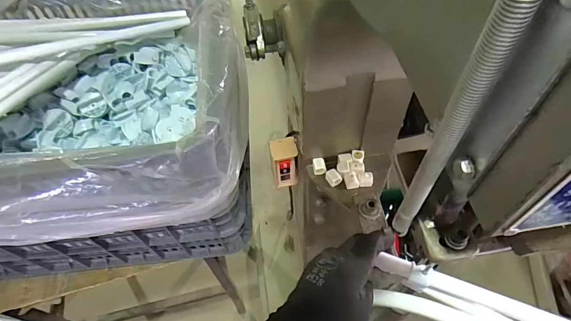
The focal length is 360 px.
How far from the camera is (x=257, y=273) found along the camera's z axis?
143.5cm

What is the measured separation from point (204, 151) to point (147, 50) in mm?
369

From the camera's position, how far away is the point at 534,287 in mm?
1370

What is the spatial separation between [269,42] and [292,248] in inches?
36.60

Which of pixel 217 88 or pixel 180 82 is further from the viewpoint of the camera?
pixel 180 82

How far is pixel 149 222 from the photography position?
57.3cm

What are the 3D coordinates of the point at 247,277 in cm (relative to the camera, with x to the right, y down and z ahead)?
(-15.3, 47.3, 145.4)

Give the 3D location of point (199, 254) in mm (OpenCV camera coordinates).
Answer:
(-184, 201, 775)

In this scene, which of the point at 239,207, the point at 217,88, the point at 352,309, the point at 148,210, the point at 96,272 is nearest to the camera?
the point at 352,309

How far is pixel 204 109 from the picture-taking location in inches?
18.54

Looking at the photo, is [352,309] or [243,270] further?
[243,270]

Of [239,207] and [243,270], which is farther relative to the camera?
[243,270]

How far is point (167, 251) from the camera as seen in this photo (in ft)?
2.46

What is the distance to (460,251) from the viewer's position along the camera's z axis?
21.4 cm

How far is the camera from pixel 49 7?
712 millimetres

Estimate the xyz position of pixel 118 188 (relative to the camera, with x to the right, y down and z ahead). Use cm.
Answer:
(-22.6, 3.8, 48.8)

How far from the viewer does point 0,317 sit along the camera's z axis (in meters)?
0.79

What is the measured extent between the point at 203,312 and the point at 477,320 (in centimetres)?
123.9

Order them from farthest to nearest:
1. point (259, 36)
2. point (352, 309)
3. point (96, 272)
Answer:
point (96, 272), point (259, 36), point (352, 309)

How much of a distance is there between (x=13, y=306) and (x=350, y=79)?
2.700ft

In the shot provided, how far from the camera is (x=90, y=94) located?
0.69m

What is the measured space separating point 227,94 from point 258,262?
104.8cm

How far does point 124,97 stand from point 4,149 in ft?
0.71
